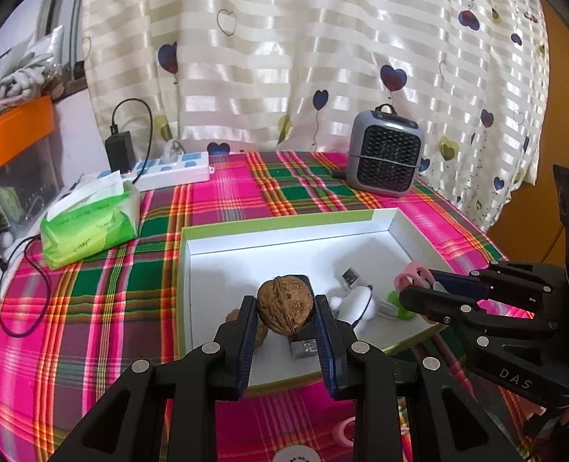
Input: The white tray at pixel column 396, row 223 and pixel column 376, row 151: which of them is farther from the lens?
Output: Pixel column 376, row 151
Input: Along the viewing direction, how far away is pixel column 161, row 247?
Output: 230 mm
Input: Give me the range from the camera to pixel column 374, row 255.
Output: 245 mm
